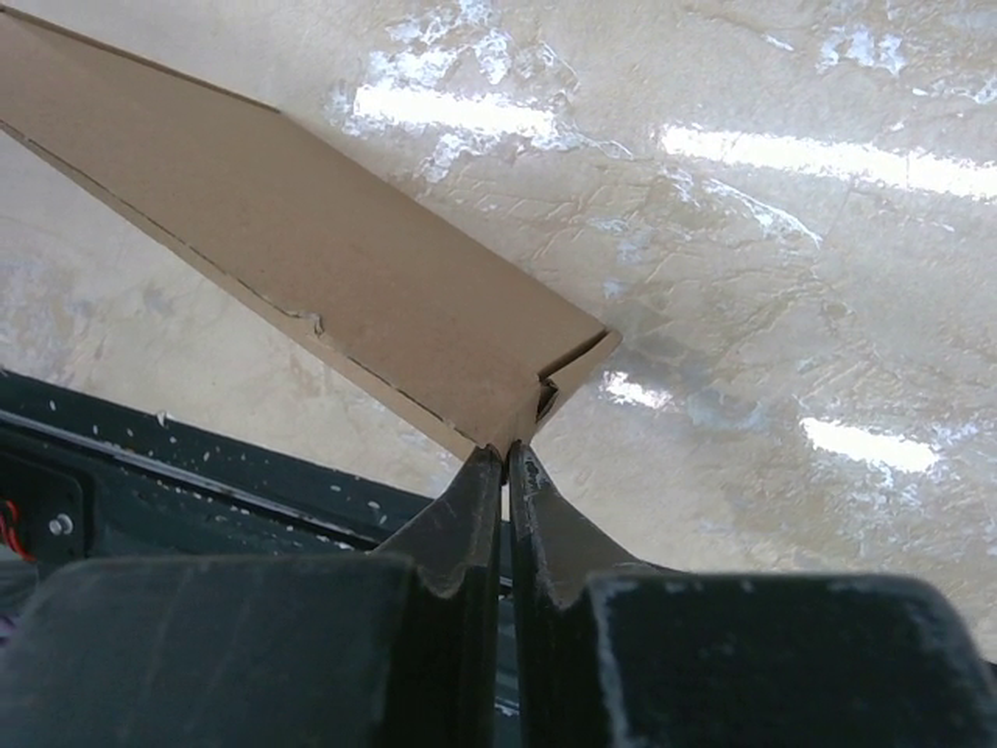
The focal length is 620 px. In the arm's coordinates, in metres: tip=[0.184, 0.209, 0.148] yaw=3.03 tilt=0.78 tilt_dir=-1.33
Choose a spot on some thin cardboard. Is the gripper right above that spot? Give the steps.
Thin cardboard: pixel (433, 323)
Spot straight below the gripper: (608, 378)
Error right in the image ≈ -0.027 m
Error up in the image ≈ 0.031 m
Image right, in the arm's axes = (cos(yaw), sin(yaw)) = (cos(3.03), sin(3.03)) = (-0.994, 0.111)
Image up, in the arm's axes = (-sin(yaw), cos(yaw)) = (-0.111, -0.994)
Move = error right × image right + error up × image up = -0.027 × (-0.994, 0.111) + 0.031 × (-0.111, -0.994) = (0.023, -0.034) m
Goal = tip + move = (0.184, 0.209) + (0.023, -0.034) = (0.207, 0.175) m
Length of the move = √(0.023² + (-0.034)²) = 0.041 m
Lined up (within 0.02 m)? 0.041 ≥ 0.02, so no
